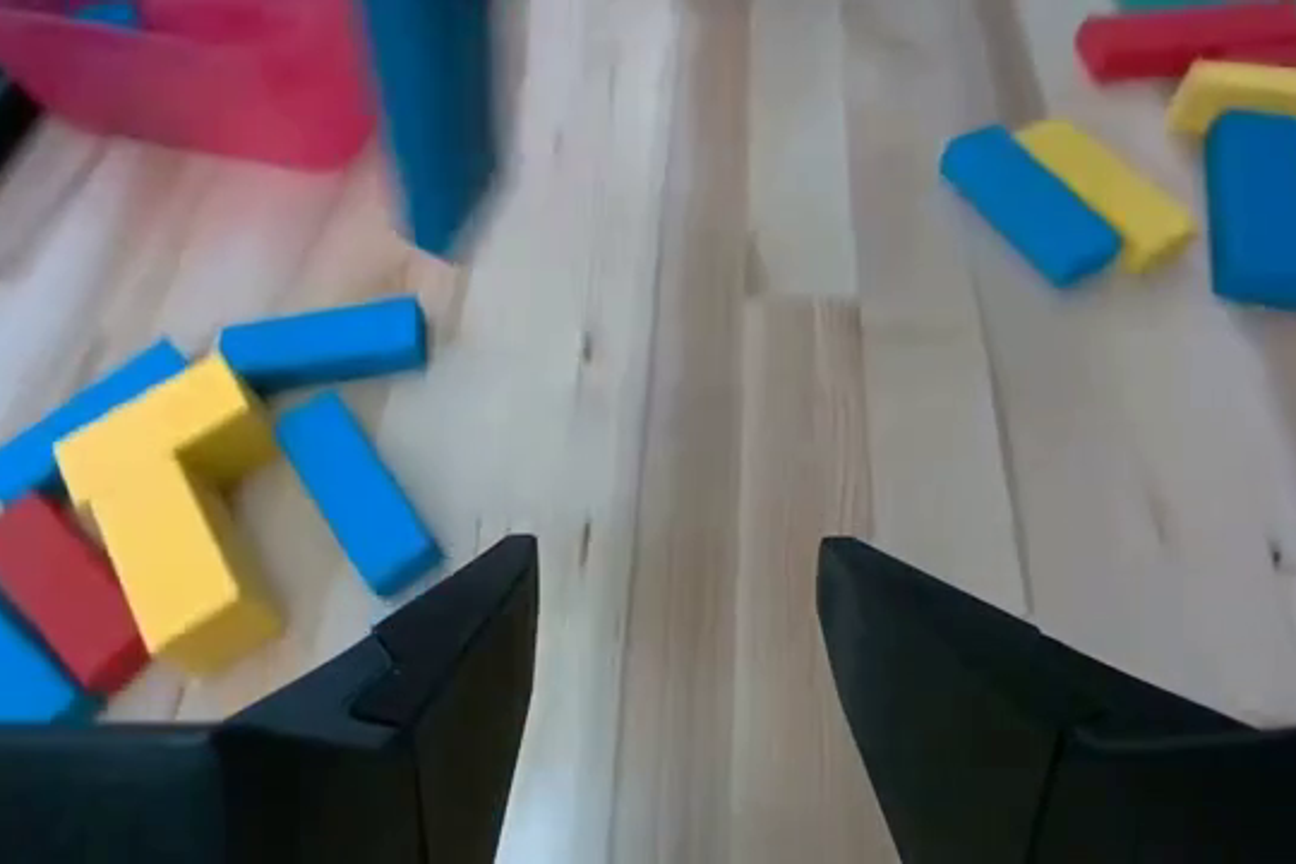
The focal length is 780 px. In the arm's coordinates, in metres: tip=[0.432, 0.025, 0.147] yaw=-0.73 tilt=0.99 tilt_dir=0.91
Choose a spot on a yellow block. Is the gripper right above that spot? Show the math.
Yellow block: pixel (1143, 212)
Where the gripper would land: (701, 793)
Error right in the picture ≈ 0.181 m
Error up in the picture ≈ 0.194 m
Picture right, in the arm's axes = (cos(yaw), sin(yaw)) = (cos(-0.73), sin(-0.73)) = (0.745, -0.667)
Picture up, in the arm's axes = (-sin(yaw), cos(yaw)) = (0.667, 0.745)
Move = error right × picture right + error up × picture up = 0.181 × (0.745, -0.667) + 0.194 × (0.667, 0.745) = (0.264, 0.024) m
New position = tip + move = (0.432, 0.025) + (0.264, 0.024) = (0.696, 0.049) m
Distance to move = √(0.264² + 0.024²) = 0.265 m
Lined up (within 0.02 m)? 0.265 ≥ 0.02, so no
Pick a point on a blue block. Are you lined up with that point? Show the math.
Blue block: pixel (1021, 195)
Where the gripper would land: (701, 793)
Error right in the picture ≈ 0.139 m
Error up in the picture ≈ 0.208 m
Picture right, in the arm's axes = (cos(yaw), sin(yaw)) = (cos(-0.73), sin(-0.73)) = (0.745, -0.667)
Picture up, in the arm's axes = (-sin(yaw), cos(yaw)) = (0.667, 0.745)
Move = error right × picture right + error up × picture up = 0.139 × (0.745, -0.667) + 0.208 × (0.667, 0.745) = (0.242, 0.062) m
New position = tip + move = (0.432, 0.025) + (0.242, 0.062) = (0.674, 0.087) m
Distance to move = √(0.242² + 0.062²) = 0.250 m
Lined up (within 0.02 m)? 0.250 ≥ 0.02, so no
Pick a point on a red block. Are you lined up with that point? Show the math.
Red block: pixel (56, 577)
Where the gripper would land: (701, 793)
Error right in the picture ≈ -0.206 m
Error up in the picture ≈ 0.064 m
Picture right, in the arm's axes = (cos(yaw), sin(yaw)) = (cos(-0.73), sin(-0.73)) = (0.745, -0.667)
Picture up, in the arm's axes = (-sin(yaw), cos(yaw)) = (0.667, 0.745)
Move = error right × picture right + error up × picture up = -0.206 × (0.745, -0.667) + 0.064 × (0.667, 0.745) = (-0.111, 0.185) m
New position = tip + move = (0.432, 0.025) + (-0.111, 0.185) = (0.321, 0.210) m
Distance to move = √((-0.111)² + 0.185²) = 0.216 m
Lined up (within 0.02 m)? 0.216 ≥ 0.02, so no
